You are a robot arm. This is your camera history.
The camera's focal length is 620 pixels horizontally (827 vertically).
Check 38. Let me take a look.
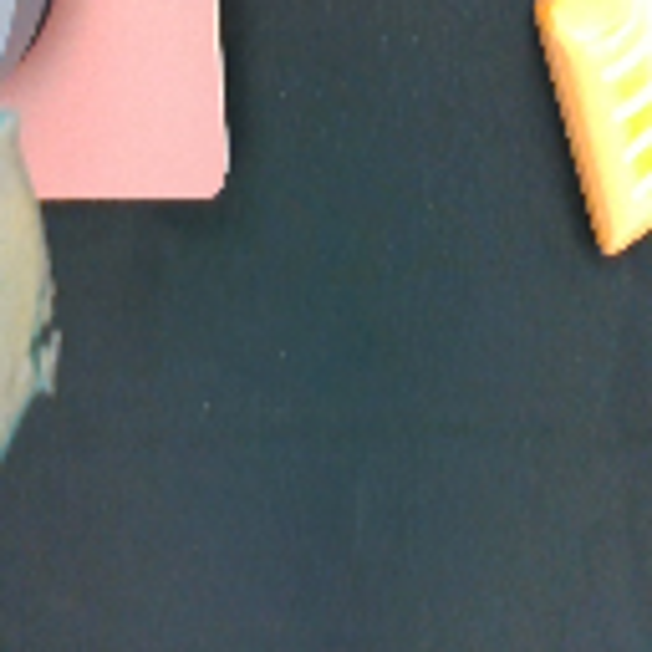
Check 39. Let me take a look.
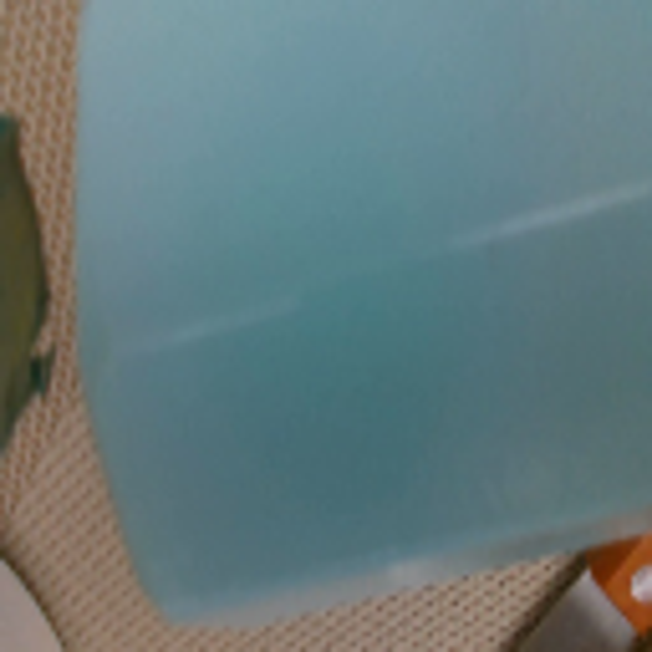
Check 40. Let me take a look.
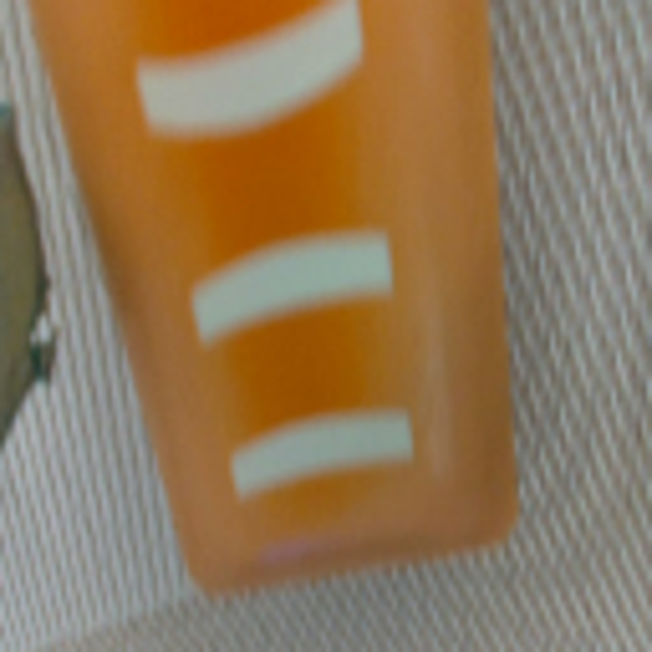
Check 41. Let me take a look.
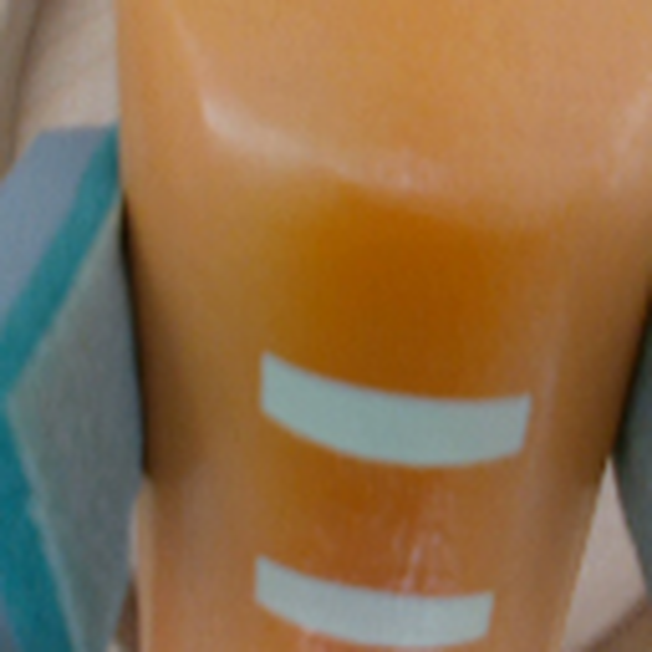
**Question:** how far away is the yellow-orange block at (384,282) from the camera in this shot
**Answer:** 5.1 cm.

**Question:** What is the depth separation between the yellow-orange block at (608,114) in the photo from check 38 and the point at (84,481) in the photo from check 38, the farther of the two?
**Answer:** 9.4 cm.

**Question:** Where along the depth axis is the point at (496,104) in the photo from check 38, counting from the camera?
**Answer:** 32.4 cm.

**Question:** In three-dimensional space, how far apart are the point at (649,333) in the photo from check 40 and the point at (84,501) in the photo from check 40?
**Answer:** 7.7 cm.

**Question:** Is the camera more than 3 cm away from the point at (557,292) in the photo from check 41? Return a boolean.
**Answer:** True

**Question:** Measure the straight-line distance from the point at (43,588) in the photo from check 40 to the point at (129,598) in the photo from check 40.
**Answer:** 1.2 cm.

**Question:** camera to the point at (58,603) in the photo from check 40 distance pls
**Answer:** 9.0 cm.

